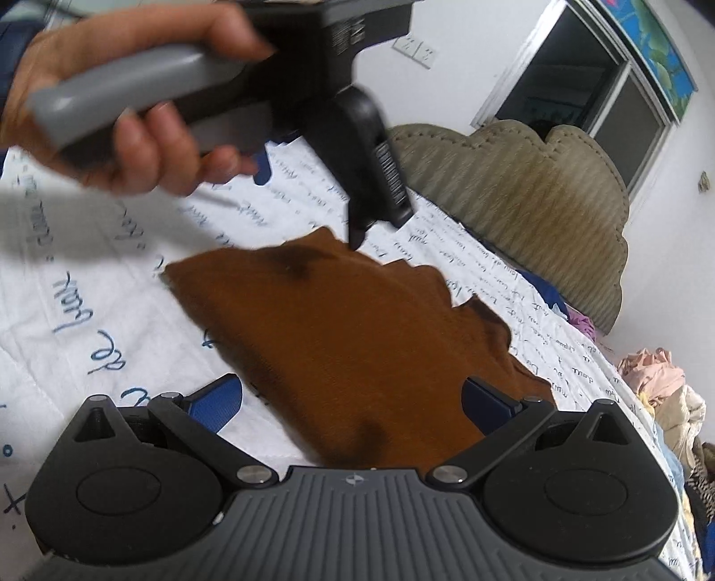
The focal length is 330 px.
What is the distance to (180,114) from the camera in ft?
0.35

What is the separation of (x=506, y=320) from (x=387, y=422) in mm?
386

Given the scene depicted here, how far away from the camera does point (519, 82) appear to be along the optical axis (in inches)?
43.38

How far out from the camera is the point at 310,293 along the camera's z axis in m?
0.22

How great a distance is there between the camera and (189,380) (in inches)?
5.39

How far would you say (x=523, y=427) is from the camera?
0.07 m

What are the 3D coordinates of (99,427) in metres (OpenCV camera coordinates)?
(-0.070, 0.035, 0.067)

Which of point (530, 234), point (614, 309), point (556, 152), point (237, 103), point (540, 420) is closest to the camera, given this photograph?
point (540, 420)

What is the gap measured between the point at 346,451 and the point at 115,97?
18.1 centimetres

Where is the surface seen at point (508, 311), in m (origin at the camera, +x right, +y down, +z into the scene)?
(0.262, 0.019, 0.523)

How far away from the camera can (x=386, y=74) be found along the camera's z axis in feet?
3.42

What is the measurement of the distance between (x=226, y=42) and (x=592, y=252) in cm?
196.4

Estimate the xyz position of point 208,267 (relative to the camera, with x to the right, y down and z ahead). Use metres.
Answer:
(-0.088, -0.020, 0.189)

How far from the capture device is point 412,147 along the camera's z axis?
1.17 metres

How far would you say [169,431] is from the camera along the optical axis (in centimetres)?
6.9

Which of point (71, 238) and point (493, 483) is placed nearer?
point (493, 483)

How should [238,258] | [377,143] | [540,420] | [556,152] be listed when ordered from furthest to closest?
[556,152] → [238,258] → [377,143] → [540,420]

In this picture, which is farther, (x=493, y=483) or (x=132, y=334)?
(x=132, y=334)

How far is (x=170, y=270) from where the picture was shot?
172 millimetres

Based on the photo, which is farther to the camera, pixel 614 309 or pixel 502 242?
pixel 614 309

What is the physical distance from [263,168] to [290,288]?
0.372 ft

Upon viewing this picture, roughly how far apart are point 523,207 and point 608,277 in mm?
880

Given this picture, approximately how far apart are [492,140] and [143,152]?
1376mm
